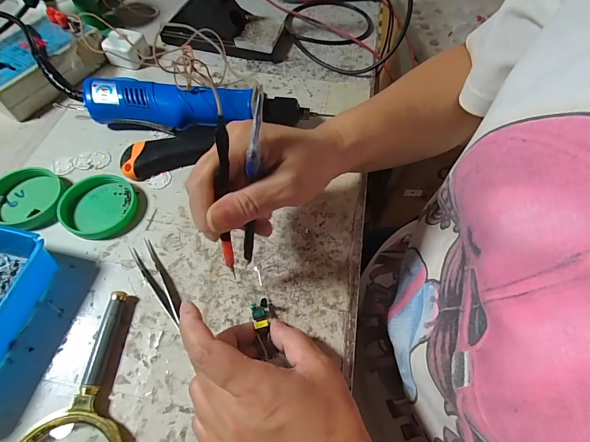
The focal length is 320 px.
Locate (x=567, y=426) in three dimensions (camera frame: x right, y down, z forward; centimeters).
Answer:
(10.6, 8.0, 12.6)

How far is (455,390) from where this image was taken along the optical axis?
18.9 centimetres

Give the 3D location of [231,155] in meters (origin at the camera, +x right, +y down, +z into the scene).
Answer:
(-0.038, -0.040, 0.196)

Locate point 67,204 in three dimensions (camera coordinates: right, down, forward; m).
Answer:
(-0.211, -0.016, 0.299)

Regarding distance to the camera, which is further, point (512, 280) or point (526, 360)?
point (512, 280)

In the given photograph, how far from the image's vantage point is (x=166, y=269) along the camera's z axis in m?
0.277

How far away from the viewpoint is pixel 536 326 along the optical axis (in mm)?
149

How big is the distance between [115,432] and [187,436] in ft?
0.150

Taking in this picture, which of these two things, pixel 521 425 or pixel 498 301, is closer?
pixel 521 425

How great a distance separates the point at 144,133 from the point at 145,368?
0.247m

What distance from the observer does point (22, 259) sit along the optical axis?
0.274 metres

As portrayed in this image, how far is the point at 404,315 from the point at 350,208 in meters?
0.108

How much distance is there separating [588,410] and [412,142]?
0.730 ft

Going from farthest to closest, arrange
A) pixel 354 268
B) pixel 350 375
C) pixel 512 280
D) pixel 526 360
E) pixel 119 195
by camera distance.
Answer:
pixel 119 195, pixel 354 268, pixel 350 375, pixel 512 280, pixel 526 360

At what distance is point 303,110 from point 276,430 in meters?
0.293

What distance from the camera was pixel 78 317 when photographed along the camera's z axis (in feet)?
0.832

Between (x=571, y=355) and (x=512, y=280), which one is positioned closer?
(x=571, y=355)

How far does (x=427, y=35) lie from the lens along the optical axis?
2.658 ft

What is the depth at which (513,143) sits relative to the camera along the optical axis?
0.589 ft

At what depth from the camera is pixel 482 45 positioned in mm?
247

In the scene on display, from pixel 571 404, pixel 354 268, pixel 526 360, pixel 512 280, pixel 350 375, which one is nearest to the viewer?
pixel 571 404

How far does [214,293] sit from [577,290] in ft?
0.752

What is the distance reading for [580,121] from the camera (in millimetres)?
151
